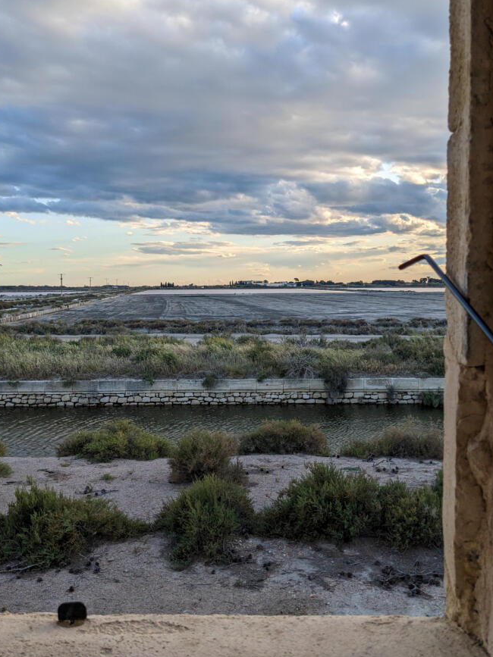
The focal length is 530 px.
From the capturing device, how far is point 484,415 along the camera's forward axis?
2261 mm

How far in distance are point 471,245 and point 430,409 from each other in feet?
54.3

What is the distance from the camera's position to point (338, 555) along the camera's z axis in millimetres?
6009

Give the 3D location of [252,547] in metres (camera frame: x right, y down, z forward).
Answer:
(0.07, 2.52, 6.20)

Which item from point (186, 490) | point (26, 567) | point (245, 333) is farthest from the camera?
point (245, 333)

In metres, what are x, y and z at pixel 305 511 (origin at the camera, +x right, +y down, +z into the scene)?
(0.71, 2.22, 6.52)

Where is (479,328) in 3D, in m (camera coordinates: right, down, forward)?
(0.94, 0.00, 2.14)

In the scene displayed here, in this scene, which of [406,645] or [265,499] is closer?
[406,645]

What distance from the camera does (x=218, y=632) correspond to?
255 cm

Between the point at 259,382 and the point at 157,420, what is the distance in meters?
4.06

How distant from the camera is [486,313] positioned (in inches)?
84.1

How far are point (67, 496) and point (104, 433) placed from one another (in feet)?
14.8

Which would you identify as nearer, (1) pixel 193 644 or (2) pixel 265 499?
(1) pixel 193 644

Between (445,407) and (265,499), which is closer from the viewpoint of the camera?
(445,407)

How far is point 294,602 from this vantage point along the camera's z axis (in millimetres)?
4972

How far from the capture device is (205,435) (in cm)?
931

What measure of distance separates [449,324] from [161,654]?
76.3 inches

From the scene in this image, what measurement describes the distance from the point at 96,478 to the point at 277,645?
23.9 feet

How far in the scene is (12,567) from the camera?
5672mm

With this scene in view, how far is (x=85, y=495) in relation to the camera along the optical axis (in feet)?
25.9

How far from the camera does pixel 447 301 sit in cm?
259

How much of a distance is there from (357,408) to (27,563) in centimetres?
1339

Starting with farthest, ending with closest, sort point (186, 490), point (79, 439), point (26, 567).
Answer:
point (79, 439)
point (186, 490)
point (26, 567)
